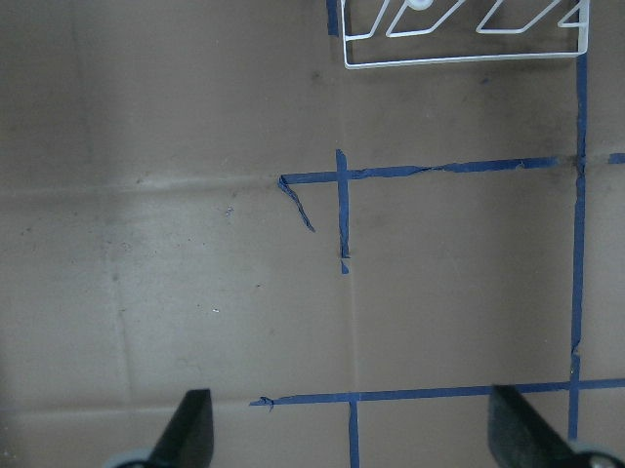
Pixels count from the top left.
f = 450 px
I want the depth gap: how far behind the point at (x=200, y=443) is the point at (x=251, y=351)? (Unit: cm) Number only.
36.0
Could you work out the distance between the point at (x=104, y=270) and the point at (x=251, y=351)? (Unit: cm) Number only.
17.8
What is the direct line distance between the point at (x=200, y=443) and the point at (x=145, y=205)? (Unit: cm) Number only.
37.7
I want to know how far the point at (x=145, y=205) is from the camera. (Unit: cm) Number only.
46.8
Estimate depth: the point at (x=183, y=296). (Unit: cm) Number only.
48.3
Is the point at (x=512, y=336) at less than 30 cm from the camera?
No
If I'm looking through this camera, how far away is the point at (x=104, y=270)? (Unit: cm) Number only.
48.0
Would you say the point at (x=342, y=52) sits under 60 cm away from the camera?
Yes
